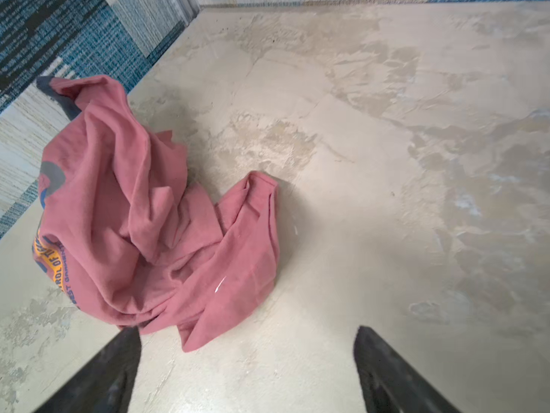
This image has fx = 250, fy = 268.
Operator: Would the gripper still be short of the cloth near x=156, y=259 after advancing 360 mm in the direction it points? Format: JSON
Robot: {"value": false}
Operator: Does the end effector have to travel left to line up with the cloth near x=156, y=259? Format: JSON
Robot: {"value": true}
